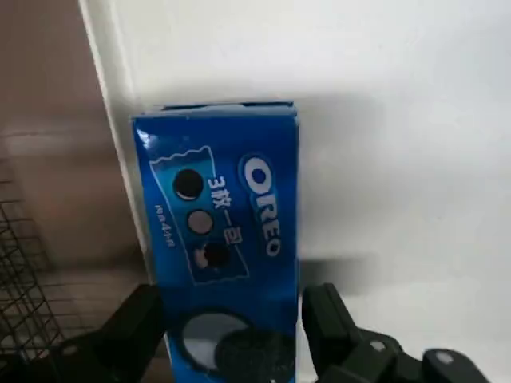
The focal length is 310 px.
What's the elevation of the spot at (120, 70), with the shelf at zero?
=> Its height is 0.0 cm.
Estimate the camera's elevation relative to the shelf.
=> The camera is at 16.2 cm.
